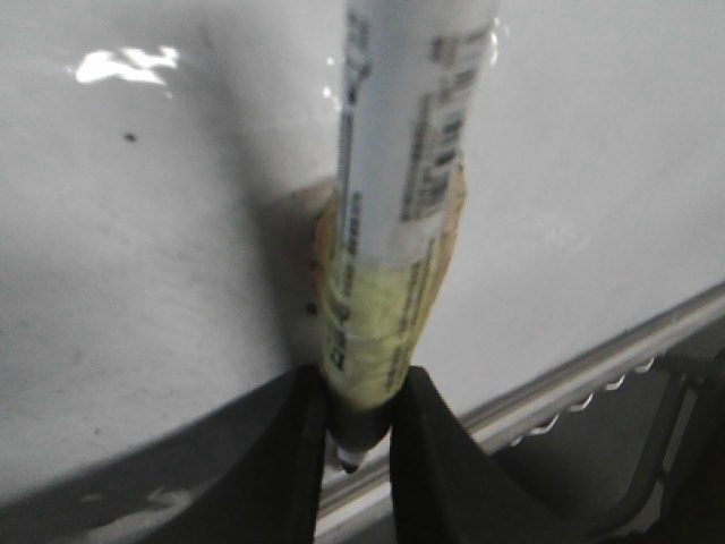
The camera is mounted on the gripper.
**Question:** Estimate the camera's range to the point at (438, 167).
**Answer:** Along the camera's viewing axis, the point at (438, 167) is 6.8 centimeters out.

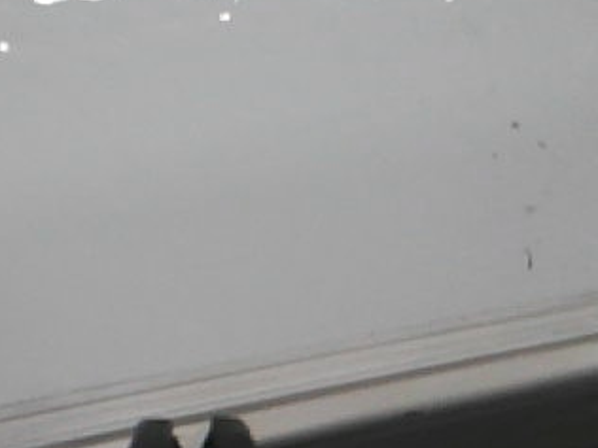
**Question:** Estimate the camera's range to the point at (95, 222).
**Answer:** Along the camera's viewing axis, the point at (95, 222) is 19.8 centimeters out.

